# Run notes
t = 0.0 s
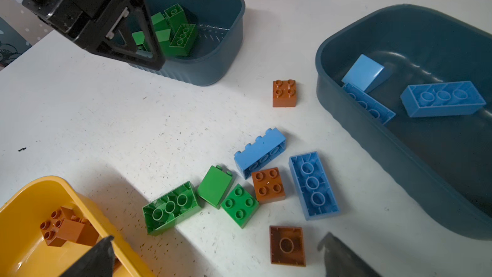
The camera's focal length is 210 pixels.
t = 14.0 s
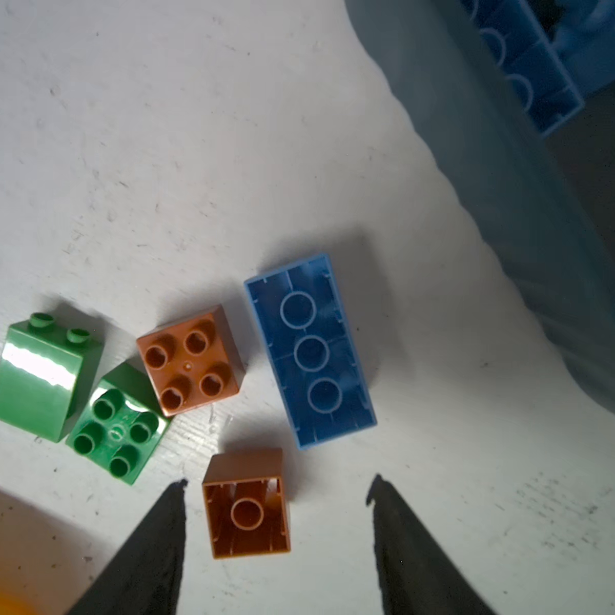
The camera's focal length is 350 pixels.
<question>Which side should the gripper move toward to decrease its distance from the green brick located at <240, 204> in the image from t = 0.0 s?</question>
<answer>right</answer>
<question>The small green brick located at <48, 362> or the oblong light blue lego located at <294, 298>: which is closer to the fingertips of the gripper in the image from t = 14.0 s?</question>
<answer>oblong light blue lego</answer>
